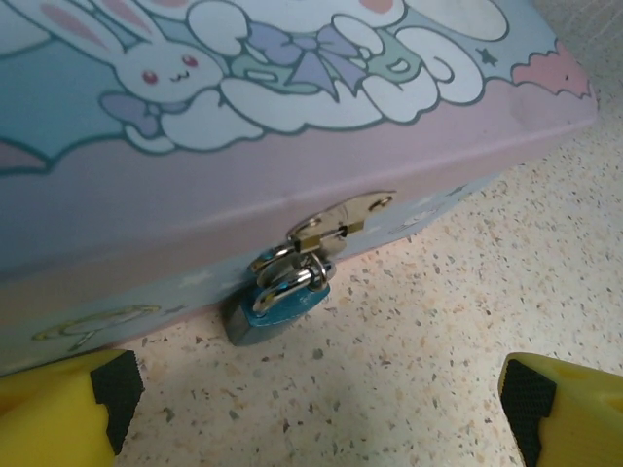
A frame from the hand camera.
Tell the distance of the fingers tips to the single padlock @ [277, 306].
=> approximately 1.9 centimeters
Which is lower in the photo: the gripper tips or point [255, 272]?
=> the gripper tips
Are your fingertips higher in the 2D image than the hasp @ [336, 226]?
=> no
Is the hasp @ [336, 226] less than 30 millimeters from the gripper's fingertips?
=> no
